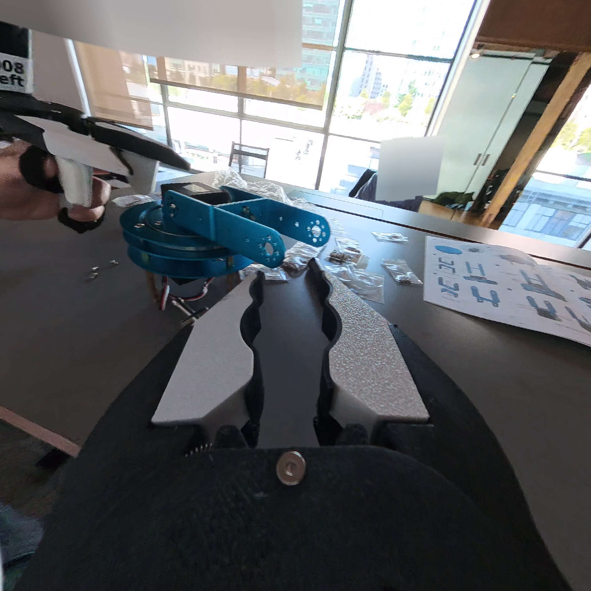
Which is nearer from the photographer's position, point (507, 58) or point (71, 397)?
point (71, 397)

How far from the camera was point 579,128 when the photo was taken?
8.116 feet

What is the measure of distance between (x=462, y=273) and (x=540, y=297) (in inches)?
3.76

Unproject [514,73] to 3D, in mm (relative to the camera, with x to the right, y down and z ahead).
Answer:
(1807, -1827, 2043)

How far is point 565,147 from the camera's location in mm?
2578

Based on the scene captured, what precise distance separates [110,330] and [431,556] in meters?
0.240

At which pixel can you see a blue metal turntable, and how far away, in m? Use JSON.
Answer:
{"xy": [179, 246], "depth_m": 0.187}

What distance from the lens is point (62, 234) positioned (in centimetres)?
32.1

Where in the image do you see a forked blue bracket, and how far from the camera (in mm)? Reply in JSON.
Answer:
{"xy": [249, 223], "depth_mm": 152}

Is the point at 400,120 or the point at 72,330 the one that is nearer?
the point at 72,330

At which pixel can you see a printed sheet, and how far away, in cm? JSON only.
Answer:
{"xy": [511, 287], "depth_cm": 35.8}

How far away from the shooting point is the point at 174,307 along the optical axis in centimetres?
23.7

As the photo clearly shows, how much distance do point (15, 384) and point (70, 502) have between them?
0.174m

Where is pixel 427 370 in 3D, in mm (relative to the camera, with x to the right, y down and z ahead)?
(40, 23, 76)

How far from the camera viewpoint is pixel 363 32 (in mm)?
2624

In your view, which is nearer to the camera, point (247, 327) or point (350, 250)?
point (247, 327)

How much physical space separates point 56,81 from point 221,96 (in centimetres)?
253.6

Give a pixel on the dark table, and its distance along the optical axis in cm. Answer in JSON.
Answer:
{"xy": [80, 319], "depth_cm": 20.9}

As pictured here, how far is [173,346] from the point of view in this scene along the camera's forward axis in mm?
85

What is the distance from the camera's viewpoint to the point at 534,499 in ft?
0.479

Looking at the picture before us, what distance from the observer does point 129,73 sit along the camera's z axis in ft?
11.102
